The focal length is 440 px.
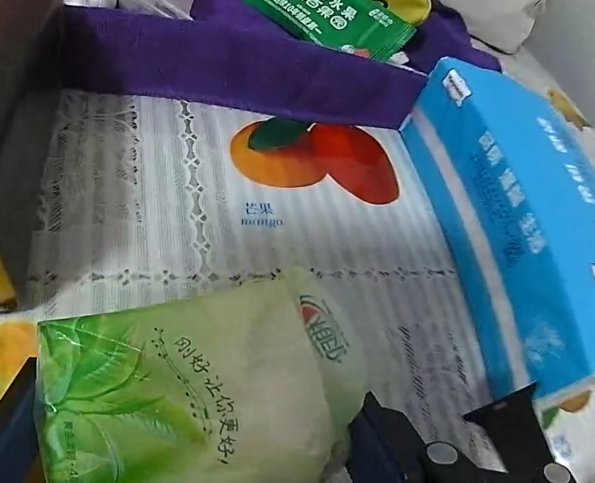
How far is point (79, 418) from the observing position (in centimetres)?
8.0

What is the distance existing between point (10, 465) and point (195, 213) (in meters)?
0.110

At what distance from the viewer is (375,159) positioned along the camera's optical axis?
0.214 meters

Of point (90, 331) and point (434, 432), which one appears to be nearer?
point (90, 331)

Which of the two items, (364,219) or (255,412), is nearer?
(255,412)

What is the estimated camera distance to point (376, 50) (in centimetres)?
21.9

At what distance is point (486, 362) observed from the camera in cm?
16.6

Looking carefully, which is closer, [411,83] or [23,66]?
[23,66]

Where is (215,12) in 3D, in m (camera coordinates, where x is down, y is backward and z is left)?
(-0.145, -0.244, 0.045)

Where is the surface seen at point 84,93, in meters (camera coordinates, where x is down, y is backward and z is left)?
(-0.070, -0.174, 0.095)

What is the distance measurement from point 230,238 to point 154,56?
0.089m

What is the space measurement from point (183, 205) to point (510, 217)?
5.01 inches

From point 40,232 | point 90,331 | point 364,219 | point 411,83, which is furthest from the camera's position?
point 411,83

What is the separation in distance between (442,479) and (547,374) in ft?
0.282

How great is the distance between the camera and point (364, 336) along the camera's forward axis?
15.5 centimetres

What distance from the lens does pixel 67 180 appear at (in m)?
0.146

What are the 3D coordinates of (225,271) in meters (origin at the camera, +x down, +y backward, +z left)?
(0.010, -0.149, 0.025)

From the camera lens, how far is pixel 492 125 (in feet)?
0.551

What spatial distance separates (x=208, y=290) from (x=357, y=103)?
0.127 metres

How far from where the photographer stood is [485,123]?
0.169 metres

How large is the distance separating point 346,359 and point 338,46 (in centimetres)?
18.6

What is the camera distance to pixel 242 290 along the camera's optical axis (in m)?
0.106

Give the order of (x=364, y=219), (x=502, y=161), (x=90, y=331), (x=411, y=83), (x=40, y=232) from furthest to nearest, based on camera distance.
(x=411, y=83)
(x=364, y=219)
(x=502, y=161)
(x=40, y=232)
(x=90, y=331)
